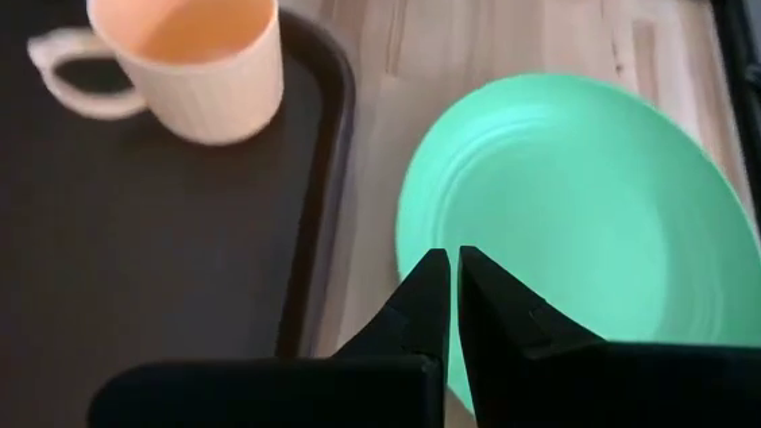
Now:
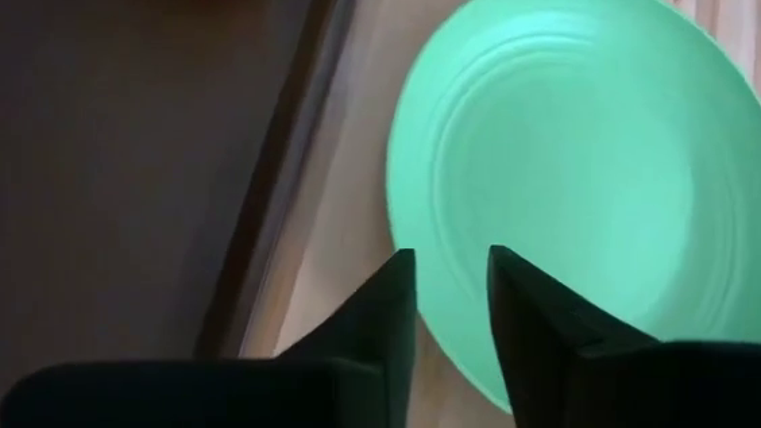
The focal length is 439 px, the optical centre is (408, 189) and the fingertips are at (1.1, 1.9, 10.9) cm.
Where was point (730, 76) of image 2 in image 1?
[679, 139]
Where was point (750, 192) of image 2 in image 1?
[717, 237]
